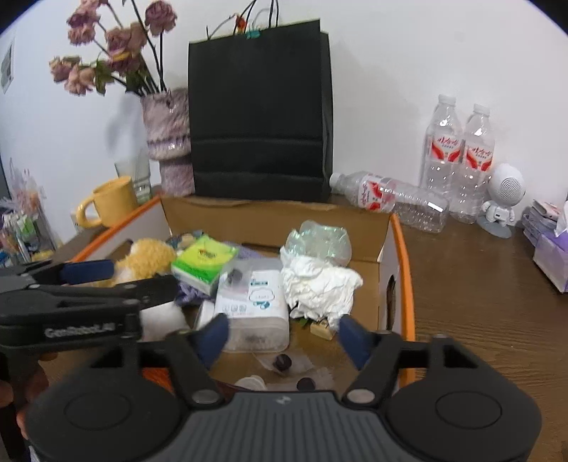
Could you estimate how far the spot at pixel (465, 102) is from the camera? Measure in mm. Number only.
340
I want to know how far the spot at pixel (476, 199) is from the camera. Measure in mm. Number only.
390
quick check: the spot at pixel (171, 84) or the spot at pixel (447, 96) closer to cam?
spot at pixel (447, 96)
